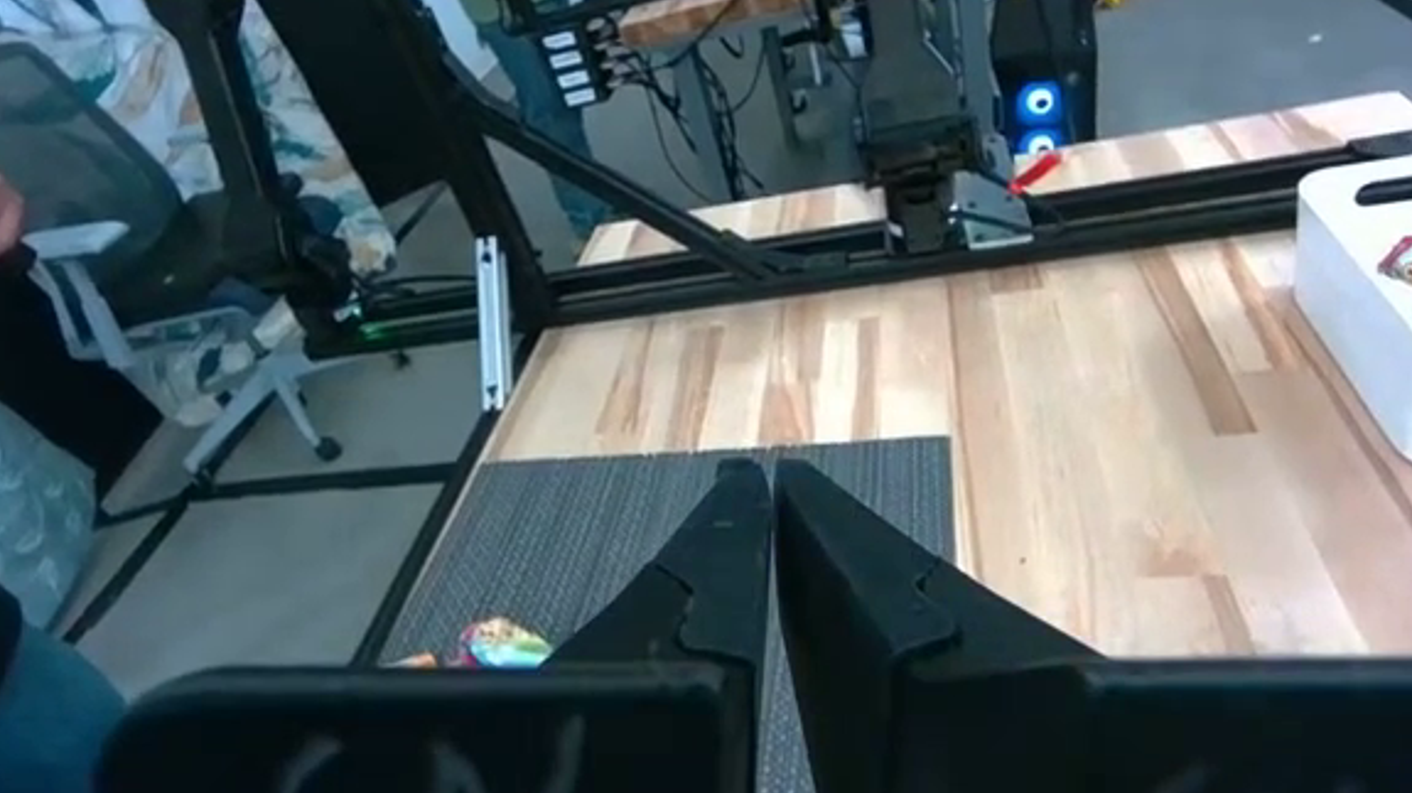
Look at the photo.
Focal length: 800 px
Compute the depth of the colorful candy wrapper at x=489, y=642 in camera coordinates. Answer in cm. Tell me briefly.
44.6 cm or so.
